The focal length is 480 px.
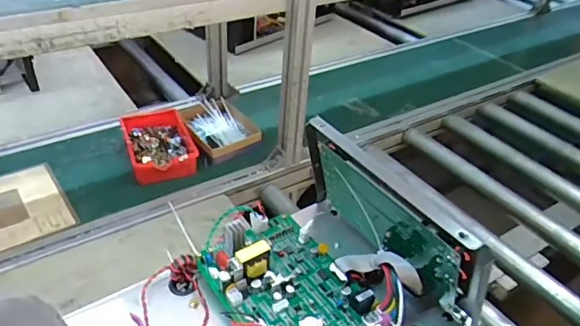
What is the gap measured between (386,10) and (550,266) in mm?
1133

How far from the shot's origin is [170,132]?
1.088 metres

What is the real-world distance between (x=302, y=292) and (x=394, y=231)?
10.9cm

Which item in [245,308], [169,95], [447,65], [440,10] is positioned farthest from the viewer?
[440,10]

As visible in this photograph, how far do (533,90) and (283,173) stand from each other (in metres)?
0.877

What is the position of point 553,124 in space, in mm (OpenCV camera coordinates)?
(783, -115, 1439)

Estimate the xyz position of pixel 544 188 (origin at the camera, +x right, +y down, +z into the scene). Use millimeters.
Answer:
(643, 65, 1218)

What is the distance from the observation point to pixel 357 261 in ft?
1.598

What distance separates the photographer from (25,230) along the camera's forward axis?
2.801 ft

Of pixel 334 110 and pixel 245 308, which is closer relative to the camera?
pixel 245 308

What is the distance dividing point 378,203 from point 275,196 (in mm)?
562

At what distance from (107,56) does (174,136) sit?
29.38 inches

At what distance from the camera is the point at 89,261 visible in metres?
0.814

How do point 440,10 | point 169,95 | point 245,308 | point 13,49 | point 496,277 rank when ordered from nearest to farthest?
point 245,308
point 13,49
point 496,277
point 169,95
point 440,10

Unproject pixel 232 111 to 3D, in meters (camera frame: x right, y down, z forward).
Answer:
(-0.141, -0.126, 1.161)

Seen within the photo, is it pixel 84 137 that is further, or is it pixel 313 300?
pixel 84 137

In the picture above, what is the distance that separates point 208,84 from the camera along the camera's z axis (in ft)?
4.165

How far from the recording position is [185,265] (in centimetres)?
48.2

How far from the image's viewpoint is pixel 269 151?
1067 mm

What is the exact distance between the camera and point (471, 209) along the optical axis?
48.93 inches

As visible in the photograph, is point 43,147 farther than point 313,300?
Yes

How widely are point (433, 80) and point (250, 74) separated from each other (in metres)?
0.633

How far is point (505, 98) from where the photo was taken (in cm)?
156.8
